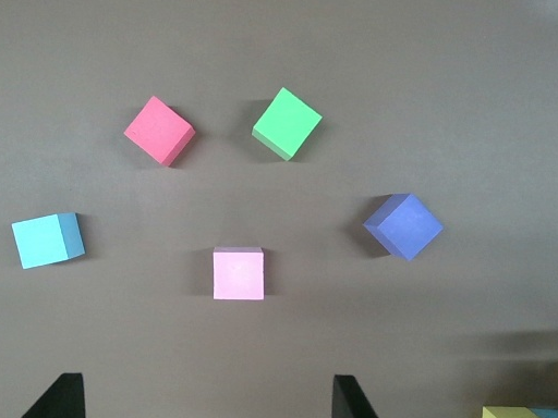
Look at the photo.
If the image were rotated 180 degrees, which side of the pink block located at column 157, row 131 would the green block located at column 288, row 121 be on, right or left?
left
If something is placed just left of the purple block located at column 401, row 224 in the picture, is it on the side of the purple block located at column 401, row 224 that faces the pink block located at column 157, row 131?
yes
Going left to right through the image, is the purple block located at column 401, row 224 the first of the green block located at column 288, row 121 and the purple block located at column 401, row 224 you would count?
no
